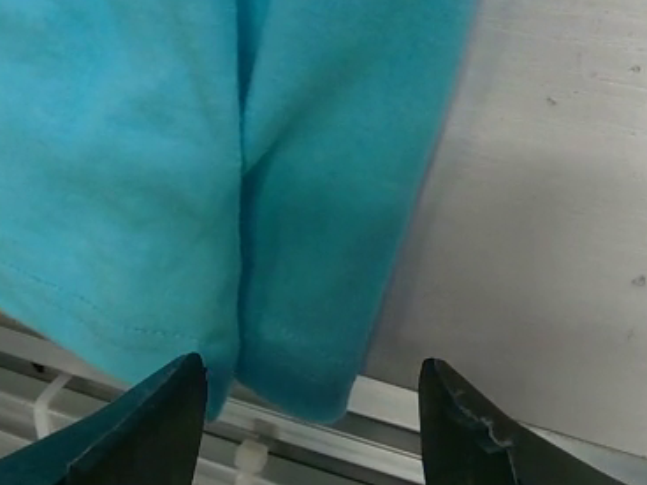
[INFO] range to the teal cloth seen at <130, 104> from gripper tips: 6.6 centimeters
